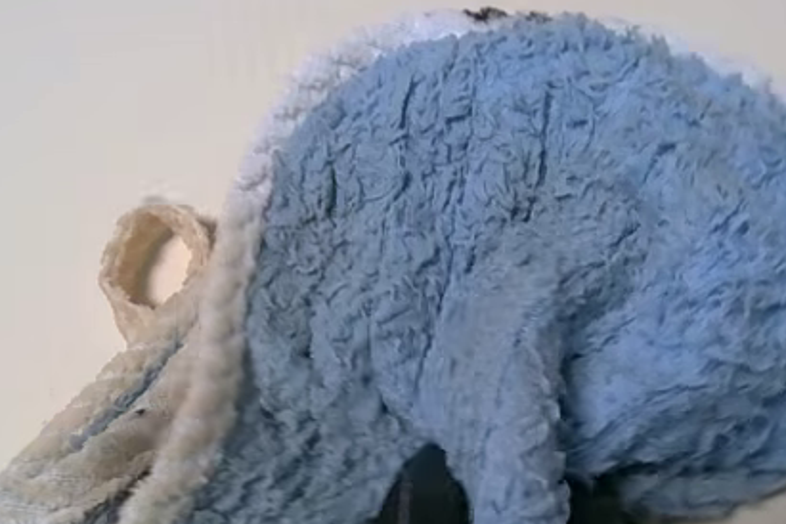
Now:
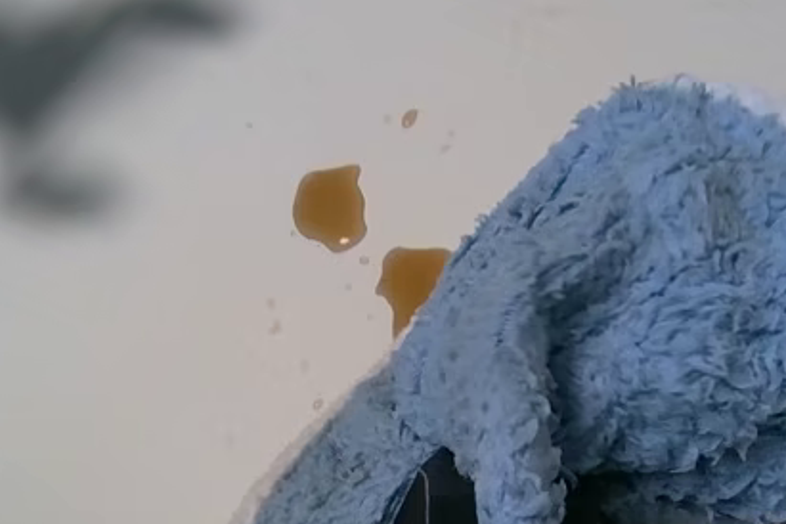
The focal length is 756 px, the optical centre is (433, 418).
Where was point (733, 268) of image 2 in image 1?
moved
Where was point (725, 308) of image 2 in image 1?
moved
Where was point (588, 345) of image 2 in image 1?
moved
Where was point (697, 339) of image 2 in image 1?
moved
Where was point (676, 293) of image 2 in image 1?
moved
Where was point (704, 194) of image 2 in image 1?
moved
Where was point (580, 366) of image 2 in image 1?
moved
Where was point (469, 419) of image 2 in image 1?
moved
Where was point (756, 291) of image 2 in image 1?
moved
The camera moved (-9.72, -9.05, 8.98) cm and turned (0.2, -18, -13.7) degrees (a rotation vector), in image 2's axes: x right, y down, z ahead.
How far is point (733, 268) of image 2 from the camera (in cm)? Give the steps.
In image 1: it moved, so can't triangulate
Depth by eye ~ 10.4 cm
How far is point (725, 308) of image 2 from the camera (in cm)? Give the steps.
In image 1: it moved, so can't triangulate
Depth by eye ~ 10.3 cm
